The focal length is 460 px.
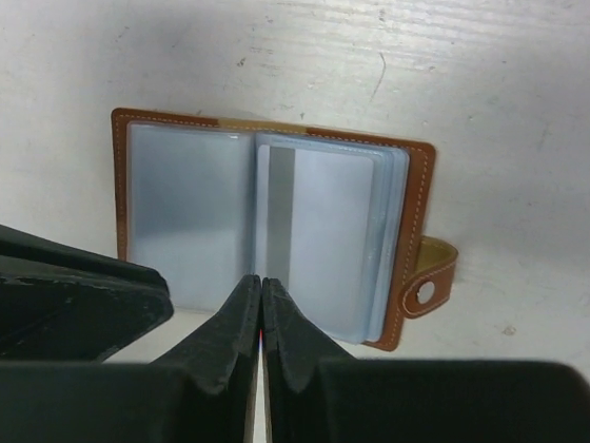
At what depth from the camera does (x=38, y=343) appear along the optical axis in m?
0.14

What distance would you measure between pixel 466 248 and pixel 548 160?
4.8 centimetres

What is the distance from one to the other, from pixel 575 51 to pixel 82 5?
22.9 cm

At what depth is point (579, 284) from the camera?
19.5 centimetres

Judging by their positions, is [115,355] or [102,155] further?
[115,355]

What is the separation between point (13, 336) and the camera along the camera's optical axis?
0.14m

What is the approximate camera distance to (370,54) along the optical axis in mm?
196

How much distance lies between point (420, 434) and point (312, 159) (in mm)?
179

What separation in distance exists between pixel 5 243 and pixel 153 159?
3.60 inches

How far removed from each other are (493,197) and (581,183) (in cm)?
3.2

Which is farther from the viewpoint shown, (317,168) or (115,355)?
(115,355)

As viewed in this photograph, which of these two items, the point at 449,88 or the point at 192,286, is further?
the point at 192,286

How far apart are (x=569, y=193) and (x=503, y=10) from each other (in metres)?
0.08

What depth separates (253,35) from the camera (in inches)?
8.27

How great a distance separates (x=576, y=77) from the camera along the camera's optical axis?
175mm

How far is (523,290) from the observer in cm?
20.3

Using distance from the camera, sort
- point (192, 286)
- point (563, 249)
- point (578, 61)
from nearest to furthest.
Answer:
point (578, 61)
point (563, 249)
point (192, 286)

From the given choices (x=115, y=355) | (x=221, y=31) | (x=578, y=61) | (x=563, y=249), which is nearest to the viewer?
(x=578, y=61)

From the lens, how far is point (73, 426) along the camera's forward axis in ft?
0.10

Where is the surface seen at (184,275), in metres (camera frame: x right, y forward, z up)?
(-0.058, 0.239, -0.029)

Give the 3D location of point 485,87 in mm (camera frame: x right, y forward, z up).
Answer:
(75, 186, 53)

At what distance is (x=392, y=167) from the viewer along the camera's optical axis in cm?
19.8

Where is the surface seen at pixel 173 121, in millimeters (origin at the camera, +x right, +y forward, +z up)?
(-63, 235, 52)
